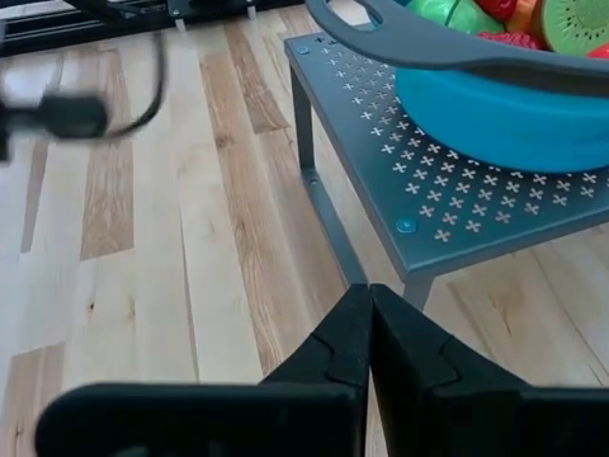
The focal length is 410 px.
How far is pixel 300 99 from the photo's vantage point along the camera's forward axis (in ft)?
1.145

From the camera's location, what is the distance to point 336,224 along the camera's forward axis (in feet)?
1.216

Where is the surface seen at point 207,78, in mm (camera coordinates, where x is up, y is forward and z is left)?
(192, 536, 123)

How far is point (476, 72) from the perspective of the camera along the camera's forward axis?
0.146 meters

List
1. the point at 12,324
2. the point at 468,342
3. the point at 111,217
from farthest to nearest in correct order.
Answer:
the point at 111,217 > the point at 12,324 > the point at 468,342

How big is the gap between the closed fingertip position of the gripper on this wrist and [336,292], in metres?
0.224

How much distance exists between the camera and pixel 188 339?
0.316m

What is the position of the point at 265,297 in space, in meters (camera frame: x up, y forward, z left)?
(-0.055, 0.332, 0.030)

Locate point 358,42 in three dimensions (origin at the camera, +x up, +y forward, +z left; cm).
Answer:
(6.5, 14.3, -1.9)

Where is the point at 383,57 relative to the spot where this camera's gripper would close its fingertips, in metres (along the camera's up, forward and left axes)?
(0.076, 0.029, -0.009)

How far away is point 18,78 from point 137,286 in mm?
409

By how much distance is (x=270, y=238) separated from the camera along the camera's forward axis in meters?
0.369

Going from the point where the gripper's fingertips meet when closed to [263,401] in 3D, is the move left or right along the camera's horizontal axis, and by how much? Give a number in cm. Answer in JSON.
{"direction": "left", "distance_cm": 2.1}

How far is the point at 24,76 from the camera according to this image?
570 millimetres

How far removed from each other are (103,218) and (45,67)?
0.321 m

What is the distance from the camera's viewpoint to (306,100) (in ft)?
1.145

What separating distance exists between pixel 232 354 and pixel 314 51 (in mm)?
227

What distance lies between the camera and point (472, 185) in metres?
0.205

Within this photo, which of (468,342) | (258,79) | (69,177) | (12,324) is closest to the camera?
(468,342)

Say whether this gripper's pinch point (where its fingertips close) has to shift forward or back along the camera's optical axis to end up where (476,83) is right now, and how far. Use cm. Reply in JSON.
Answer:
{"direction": "forward", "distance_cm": 4.4}

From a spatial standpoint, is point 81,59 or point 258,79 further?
point 81,59

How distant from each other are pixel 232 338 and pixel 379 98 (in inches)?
7.91

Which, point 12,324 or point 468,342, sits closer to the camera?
point 468,342

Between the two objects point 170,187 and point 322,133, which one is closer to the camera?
point 170,187

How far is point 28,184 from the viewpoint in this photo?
17.22 inches

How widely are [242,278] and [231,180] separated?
11.7 cm

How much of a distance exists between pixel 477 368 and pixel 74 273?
375 millimetres
